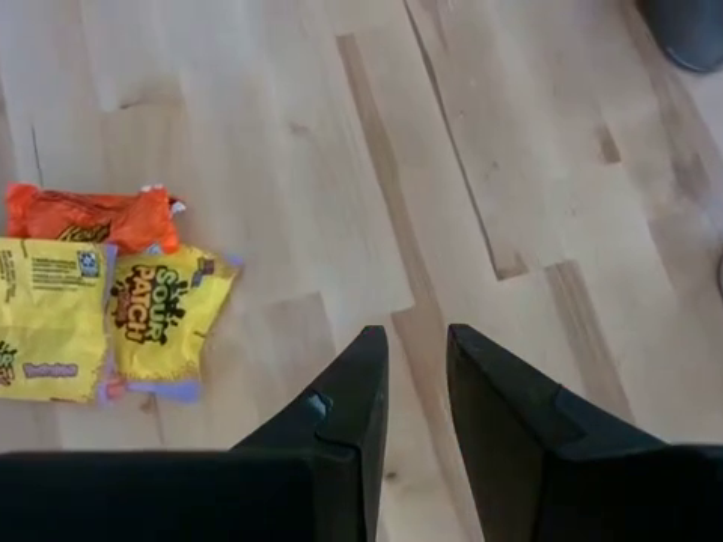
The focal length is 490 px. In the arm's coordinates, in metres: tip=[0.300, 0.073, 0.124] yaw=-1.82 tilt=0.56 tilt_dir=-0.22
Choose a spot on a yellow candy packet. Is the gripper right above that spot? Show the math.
Yellow candy packet: at (38, 359)
Spot straight below the gripper: (408, 359)
Offset right in the picture: about -0.167 m
Offset up in the picture: about 0.000 m
Picture right, in the arm's axes = (cos(yaw), sin(yaw)) = (cos(-1.82), sin(-1.82)) = (-0.247, -0.969)
Picture up, in the arm's axes = (-sin(yaw), cos(yaw)) = (0.969, -0.247)
Move = offset right * picture right + offset up * picture up = -0.167 * (-0.247, -0.969) + 0.000 * (0.969, -0.247) = (0.041, 0.162) m
Target = tip + move = (0.300, 0.073) + (0.041, 0.162) = (0.341, 0.235) m
Length of the move = sqrt(0.041^2 + 0.162^2) = 0.167 m
Lined up (within 0.02 m)? 0.167 >= 0.02, so no
